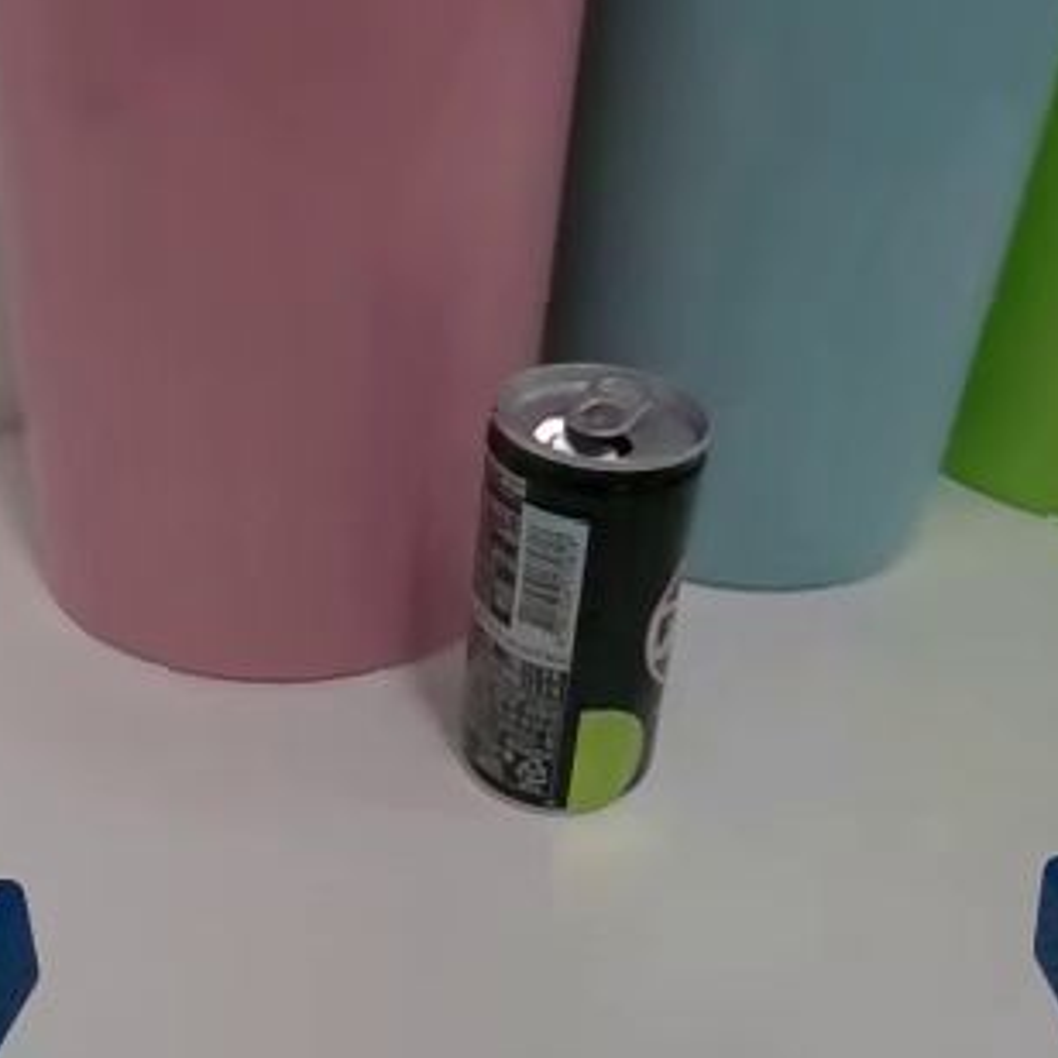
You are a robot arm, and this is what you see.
Operator: Quick check: width of the aluminum can seen at x=585, y=592, in metres? No need to be exact. Answer in JSON.
Robot: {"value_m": 0.05}
Operator: Length of the aluminum can seen at x=585, y=592 (longest side), in metres? No need to be exact. Answer in JSON.
Robot: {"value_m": 0.11}
Operator: which is deeper the pink bin seen at x=273, y=197 or the light blue bin seen at x=791, y=183
Answer in JSON.
Robot: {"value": "light blue bin"}
